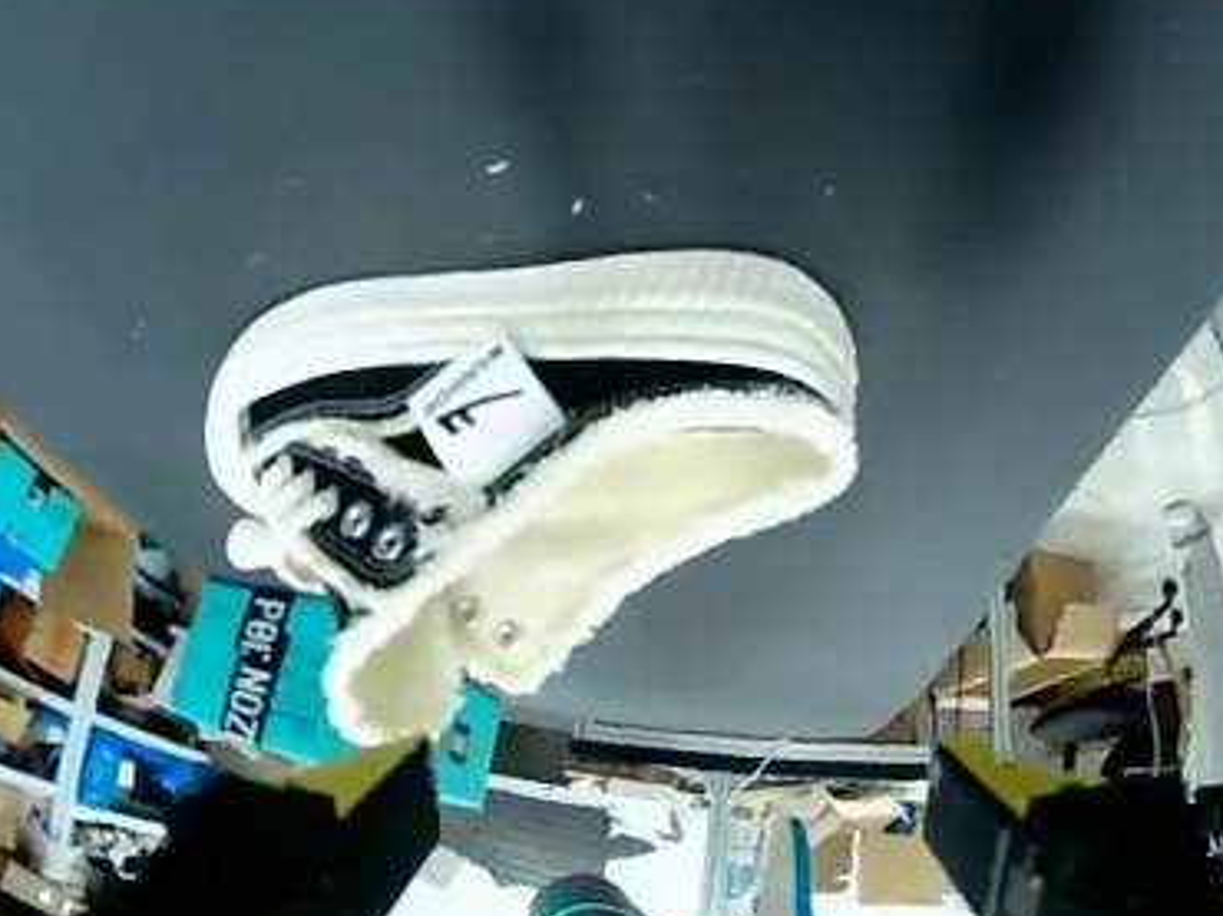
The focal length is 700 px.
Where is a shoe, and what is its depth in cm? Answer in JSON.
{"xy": [474, 458], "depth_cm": 18.0}
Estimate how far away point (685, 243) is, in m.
0.185
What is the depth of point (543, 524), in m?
0.236
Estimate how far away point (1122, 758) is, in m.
1.901
